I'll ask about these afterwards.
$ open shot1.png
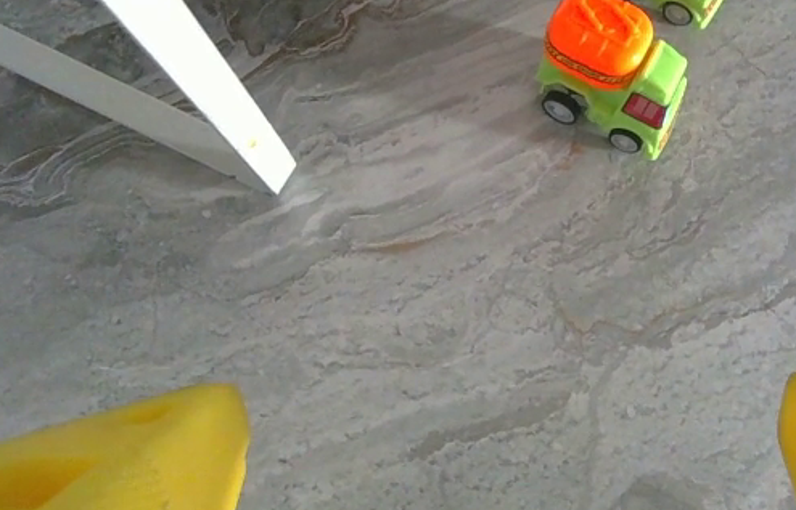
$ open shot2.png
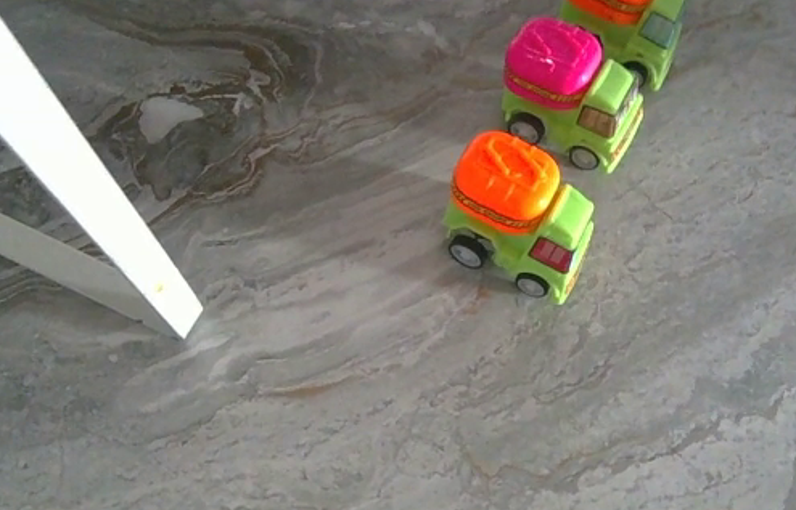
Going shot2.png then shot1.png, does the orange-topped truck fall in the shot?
No
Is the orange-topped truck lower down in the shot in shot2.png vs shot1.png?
Yes
